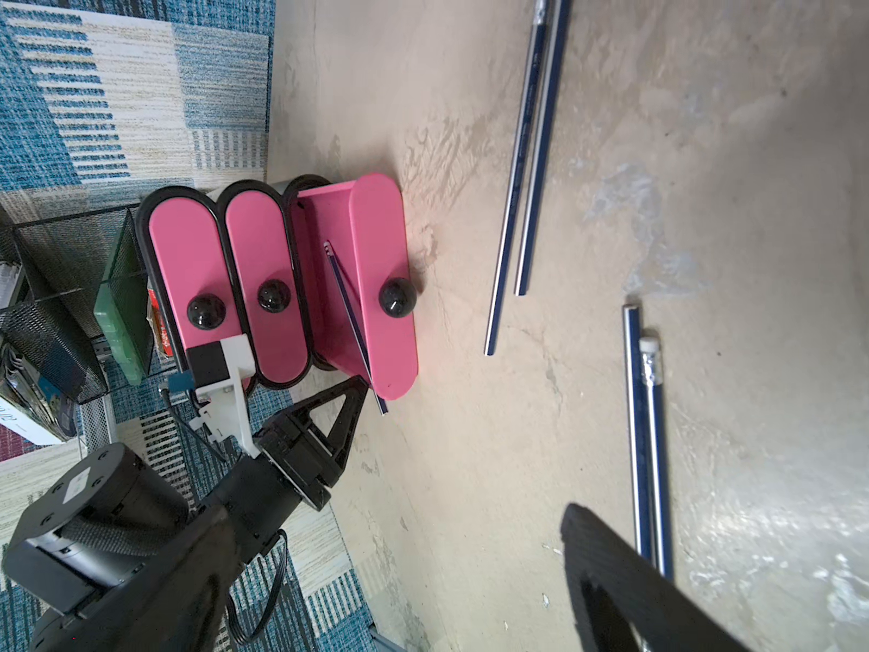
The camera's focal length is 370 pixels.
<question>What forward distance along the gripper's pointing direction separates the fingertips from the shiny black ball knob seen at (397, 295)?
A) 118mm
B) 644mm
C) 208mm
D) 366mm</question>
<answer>C) 208mm</answer>
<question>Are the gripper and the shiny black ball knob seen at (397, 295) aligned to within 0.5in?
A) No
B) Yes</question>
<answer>A) No</answer>
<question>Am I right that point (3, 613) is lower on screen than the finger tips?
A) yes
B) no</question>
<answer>A) yes</answer>
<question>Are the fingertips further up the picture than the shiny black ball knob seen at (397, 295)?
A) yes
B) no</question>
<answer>B) no</answer>
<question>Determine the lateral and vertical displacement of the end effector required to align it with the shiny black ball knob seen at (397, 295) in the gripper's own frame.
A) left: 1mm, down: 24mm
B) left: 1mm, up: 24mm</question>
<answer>A) left: 1mm, down: 24mm</answer>
